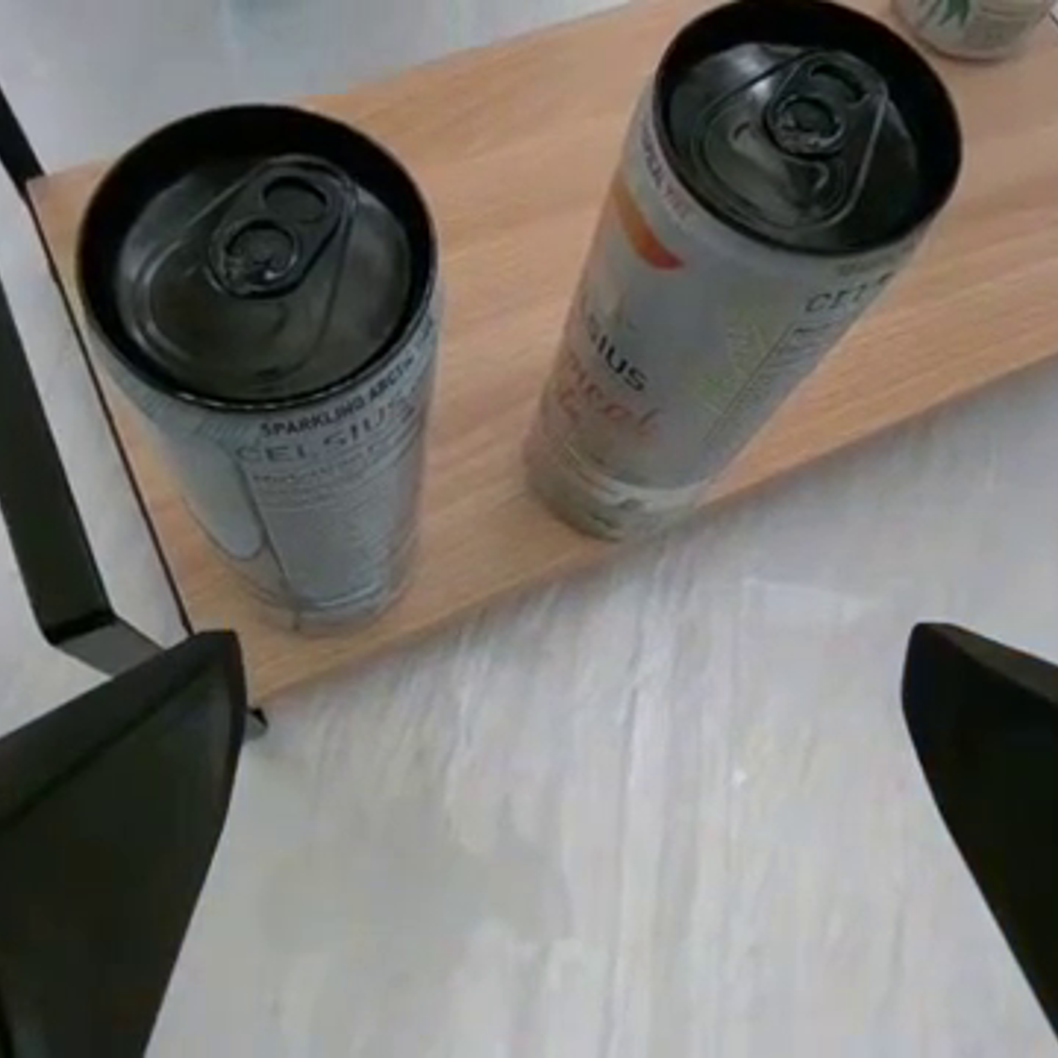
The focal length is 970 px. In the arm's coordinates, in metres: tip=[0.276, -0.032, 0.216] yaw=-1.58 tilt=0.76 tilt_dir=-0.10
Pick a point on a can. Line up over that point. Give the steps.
Can: at (786, 180)
Spot straight below the gripper: (460, 852)
Offset right in the picture ≈ 0.041 m
Offset up in the picture ≈ 0.092 m
Picture right, in the arm's axes = (cos(yaw), sin(yaw)) = (cos(-1.58), sin(-1.58)) = (-0.009, -1.000)
Picture up, in the arm's axes = (-sin(yaw), cos(yaw)) = (1.000, -0.009)
Move = offset right * picture right + offset up * picture up = 0.041 * (-0.009, -1.000) + 0.092 * (1.000, -0.009) = (0.092, -0.042) m
New position = tip + move = (0.276, -0.032) + (0.092, -0.042) = (0.368, -0.074) m
Distance to move = sqrt(0.092^2 + (-0.042)^2) = 0.101 m
Lined up to begin with (within 0.02 m)? 0.101 >= 0.02, so no
